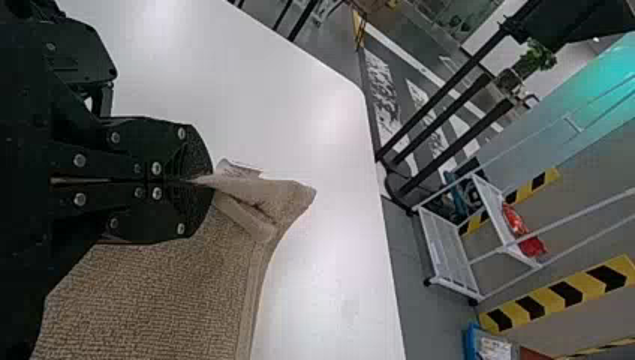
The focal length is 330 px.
Operator: Say the depth of the spot at (x=304, y=302).
Options: 0.32 m | 0.53 m | 0.89 m | 0.19 m
Robot: 0.32 m
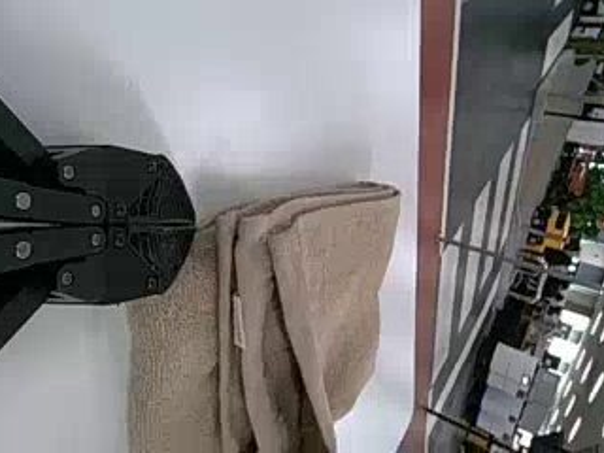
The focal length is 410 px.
Operator: Say the depth of the spot at (x=255, y=51).
Options: 0.23 m | 0.11 m | 0.05 m
Robot: 0.23 m
